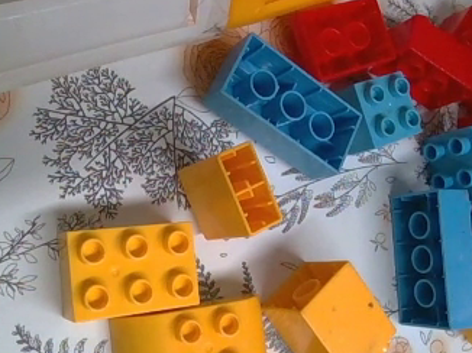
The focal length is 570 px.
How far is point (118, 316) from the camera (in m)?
0.199
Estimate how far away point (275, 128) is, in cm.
23.0
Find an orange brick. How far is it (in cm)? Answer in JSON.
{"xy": [325, 311], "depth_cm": 22.1}
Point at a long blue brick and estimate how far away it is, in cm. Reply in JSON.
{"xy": [466, 159], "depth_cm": 27.5}
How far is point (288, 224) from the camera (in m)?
0.256
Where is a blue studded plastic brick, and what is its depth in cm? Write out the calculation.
Location: (267, 96)
Endpoints: (223, 65), (346, 155)
Apparent size = √((346 − 223)² + (155 − 65)²) = 152 px
True size ≈ 6.7 cm
Distance = focal length × true size ÷ apparent size = 570 × 6.7 ÷ 152 = 25.1 cm
